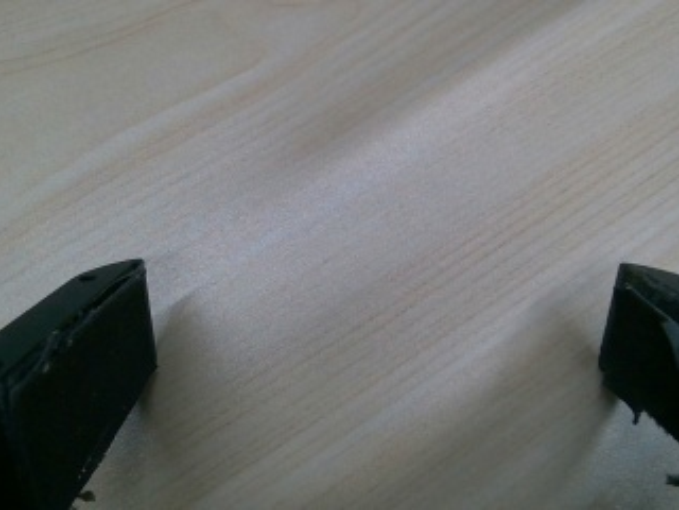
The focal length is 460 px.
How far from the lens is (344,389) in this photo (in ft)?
0.322

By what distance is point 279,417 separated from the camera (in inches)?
3.80

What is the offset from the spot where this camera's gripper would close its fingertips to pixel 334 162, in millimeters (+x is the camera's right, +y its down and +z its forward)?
(-10, -31, 2)

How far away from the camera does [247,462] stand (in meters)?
0.094

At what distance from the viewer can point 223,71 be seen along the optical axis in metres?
0.125

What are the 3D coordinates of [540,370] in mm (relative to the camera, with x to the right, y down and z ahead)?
(43, 25, 100)

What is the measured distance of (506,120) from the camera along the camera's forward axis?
120mm

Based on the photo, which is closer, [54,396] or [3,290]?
[54,396]

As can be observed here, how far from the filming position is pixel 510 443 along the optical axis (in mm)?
95

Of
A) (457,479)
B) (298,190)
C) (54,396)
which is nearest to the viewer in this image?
(54,396)

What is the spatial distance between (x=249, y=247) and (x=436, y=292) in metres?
0.045

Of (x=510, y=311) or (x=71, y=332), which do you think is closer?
(x=71, y=332)

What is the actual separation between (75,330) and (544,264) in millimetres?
96

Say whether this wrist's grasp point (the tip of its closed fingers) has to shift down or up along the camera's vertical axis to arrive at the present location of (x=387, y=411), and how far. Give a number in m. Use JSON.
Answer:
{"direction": "down", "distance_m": 0.025}

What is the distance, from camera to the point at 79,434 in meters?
0.066

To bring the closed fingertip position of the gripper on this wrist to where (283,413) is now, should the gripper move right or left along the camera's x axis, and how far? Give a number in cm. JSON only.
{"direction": "left", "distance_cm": 2.0}

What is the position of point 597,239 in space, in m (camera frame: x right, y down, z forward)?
(0.061, -0.004, 0.110)

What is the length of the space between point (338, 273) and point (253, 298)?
0.020 meters

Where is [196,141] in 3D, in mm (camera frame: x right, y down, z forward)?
(-37, -29, 118)

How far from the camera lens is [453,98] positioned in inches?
4.82

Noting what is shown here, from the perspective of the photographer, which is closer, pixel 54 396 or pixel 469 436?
pixel 54 396

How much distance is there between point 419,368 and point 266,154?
6.4 cm

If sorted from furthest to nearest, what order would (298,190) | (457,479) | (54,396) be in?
(298,190), (457,479), (54,396)

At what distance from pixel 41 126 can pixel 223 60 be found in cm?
5.1

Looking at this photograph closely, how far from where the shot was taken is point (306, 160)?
116mm

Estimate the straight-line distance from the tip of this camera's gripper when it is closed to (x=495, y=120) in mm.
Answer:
54

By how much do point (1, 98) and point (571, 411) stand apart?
0.161 m
